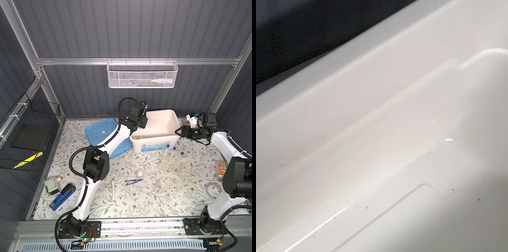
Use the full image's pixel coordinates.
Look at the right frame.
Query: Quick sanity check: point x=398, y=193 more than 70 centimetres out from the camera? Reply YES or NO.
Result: NO
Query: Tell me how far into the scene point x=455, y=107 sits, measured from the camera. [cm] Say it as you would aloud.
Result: Thirty centimetres
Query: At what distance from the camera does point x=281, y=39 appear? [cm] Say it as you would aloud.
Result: Thirty-three centimetres
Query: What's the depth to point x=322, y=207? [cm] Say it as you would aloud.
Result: Twenty-eight centimetres
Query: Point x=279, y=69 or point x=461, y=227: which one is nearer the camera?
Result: Point x=461, y=227
